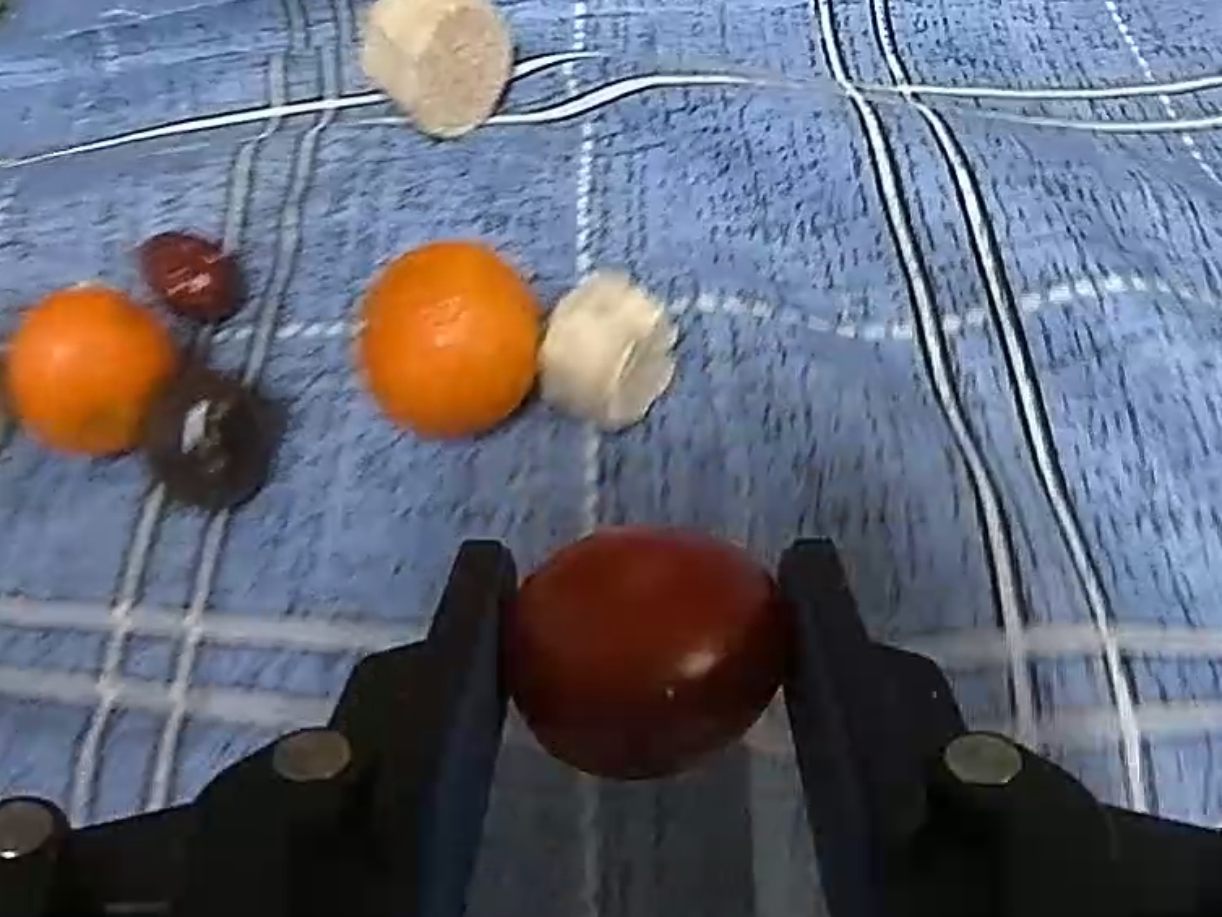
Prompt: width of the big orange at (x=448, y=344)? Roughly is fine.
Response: About 33 millimeters.

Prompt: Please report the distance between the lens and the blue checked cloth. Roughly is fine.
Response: About 186 millimeters.

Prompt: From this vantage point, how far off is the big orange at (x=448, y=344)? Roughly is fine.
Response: About 167 millimeters.

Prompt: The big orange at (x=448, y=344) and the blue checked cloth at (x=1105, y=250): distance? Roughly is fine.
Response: About 129 millimeters.

